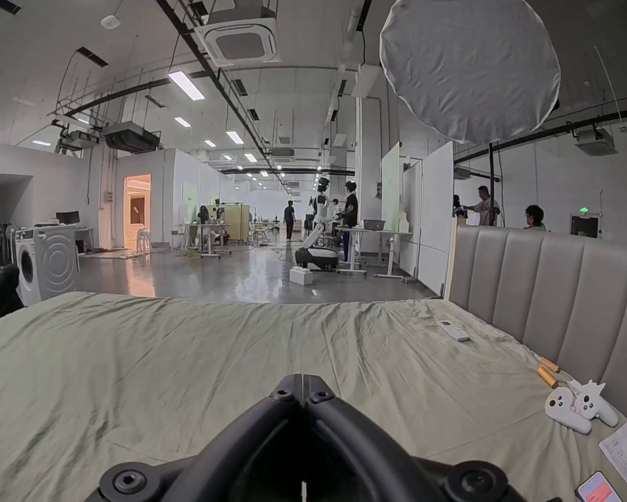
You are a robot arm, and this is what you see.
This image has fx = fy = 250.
the depth at pixel [288, 371]?
[A] 1.0 ft [B] 0.4 ft [C] 1.7 ft [D] 0.6 ft

C

Any idea how far pixel [257, 58] is from pixel [120, 241]?
[A] 20.8 ft [B] 9.7 ft

A

Find the distance between pixel [126, 264] and the camera.
[A] 14.7 ft [B] 7.7 ft

A

how far is pixel [142, 355] from pixel [397, 111] in real life
[A] 80.5 ft [B] 23.0 ft [C] 43.1 ft [D] 12.3 ft

B

From the camera's point of view, which is nearer: pixel [397, 111] or pixel [142, 355]?
[A] pixel [397, 111] [B] pixel [142, 355]

B

What's the z-distance of pixel [130, 174] from the camera?
[A] 12.8 ft [B] 30.8 ft [C] 19.9 ft [D] 8.3 ft

C

